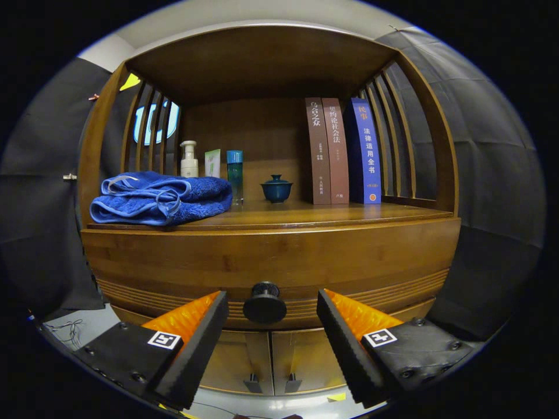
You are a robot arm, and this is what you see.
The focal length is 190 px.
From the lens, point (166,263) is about 17cm away.
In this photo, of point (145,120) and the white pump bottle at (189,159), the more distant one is the white pump bottle at (189,159).
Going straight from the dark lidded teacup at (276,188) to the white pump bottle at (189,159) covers 23cm.
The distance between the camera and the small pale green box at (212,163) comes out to 42cm.
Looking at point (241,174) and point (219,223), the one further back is point (241,174).
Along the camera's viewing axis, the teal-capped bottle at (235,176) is 42cm out.
